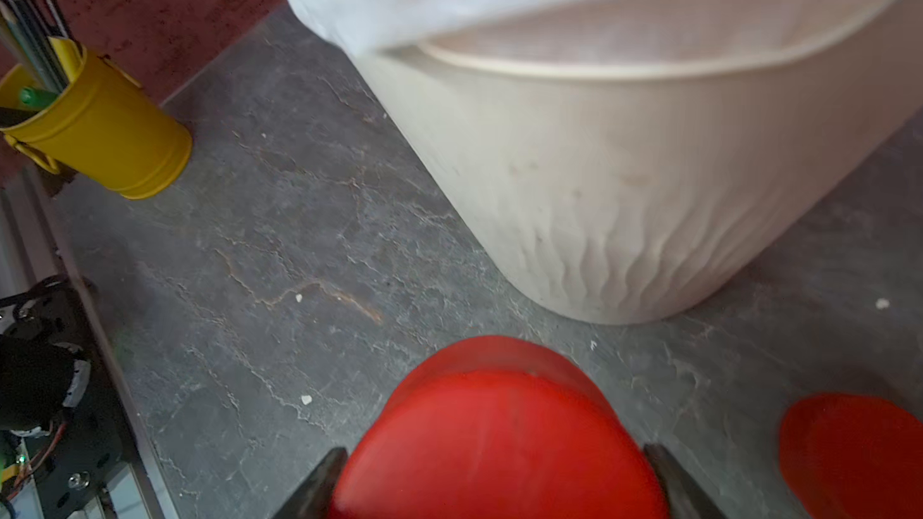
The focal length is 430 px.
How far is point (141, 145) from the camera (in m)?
0.418
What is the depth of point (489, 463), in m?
0.077
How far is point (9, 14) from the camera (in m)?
0.339
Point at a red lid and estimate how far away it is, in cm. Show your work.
Position in the image: (495, 440)
Edges: (340, 478), (656, 478)
Size in the image = 656 − 340 = 316 px
Actual size ≈ 5.8 cm
Depth = focal length × actual size ÷ size in the image = 430 × 5.8 ÷ 316 = 7.9 cm
